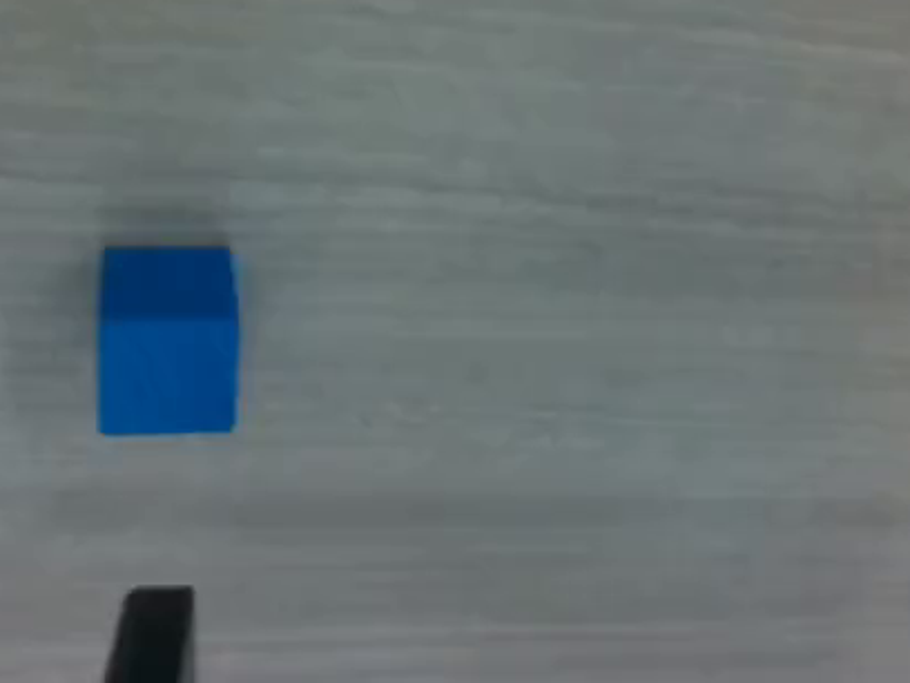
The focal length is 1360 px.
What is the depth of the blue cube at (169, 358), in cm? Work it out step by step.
Physical size ≈ 3.5 cm
Edge pixels: (169, 248), (169, 434)
Size in pixels = 434 - 248 = 186 px
Depth = focal length · physical size / size in pixels = 1360 · 3.5 / 186 = 25.6 cm
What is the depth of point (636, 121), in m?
0.262
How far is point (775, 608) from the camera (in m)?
0.322
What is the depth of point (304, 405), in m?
0.282
